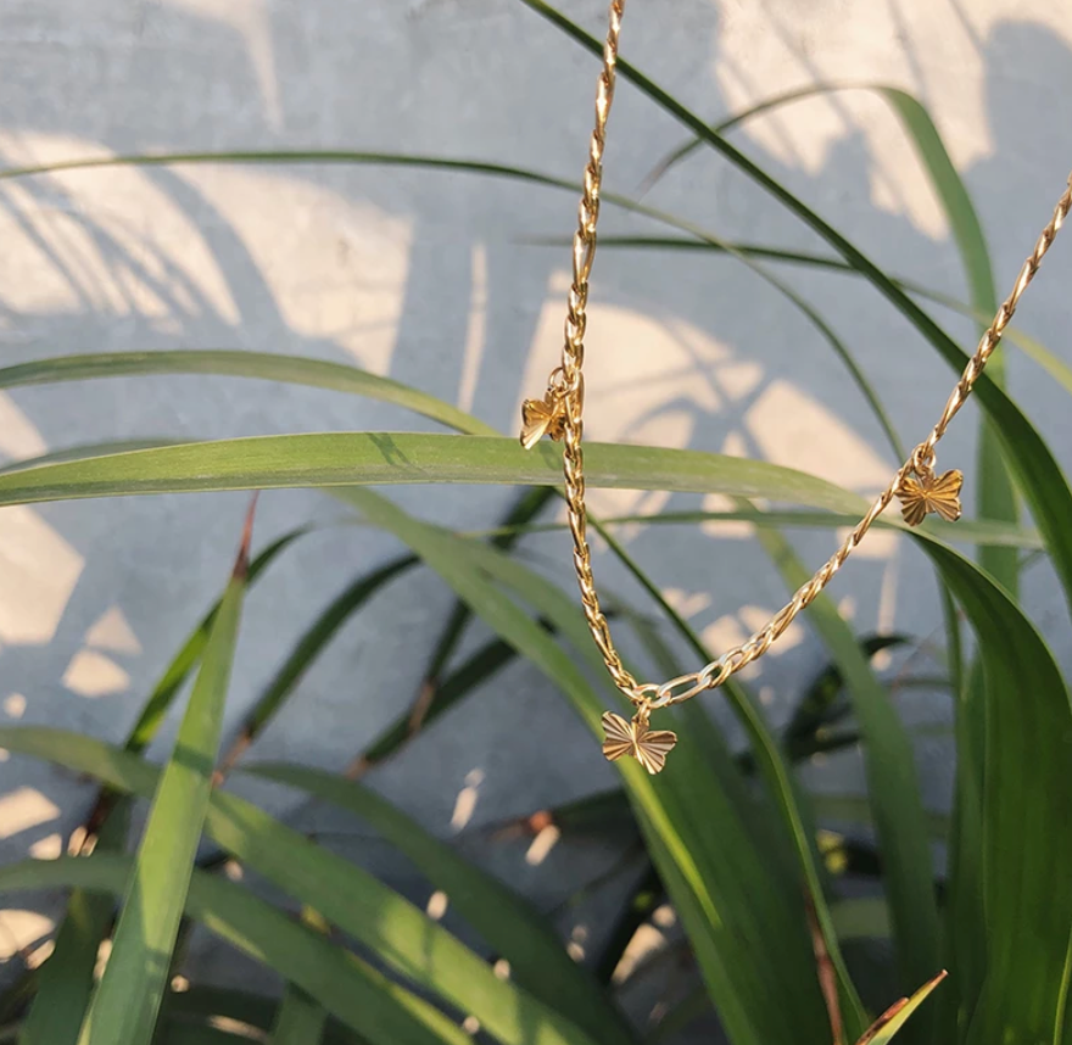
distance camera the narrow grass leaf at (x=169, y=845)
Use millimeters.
194
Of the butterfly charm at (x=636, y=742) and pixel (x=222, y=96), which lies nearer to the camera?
butterfly charm at (x=636, y=742)
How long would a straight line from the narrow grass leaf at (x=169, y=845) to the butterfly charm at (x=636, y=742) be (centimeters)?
7.8
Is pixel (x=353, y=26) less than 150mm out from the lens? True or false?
false
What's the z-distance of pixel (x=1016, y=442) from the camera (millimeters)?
173
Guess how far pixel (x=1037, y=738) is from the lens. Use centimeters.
18.4
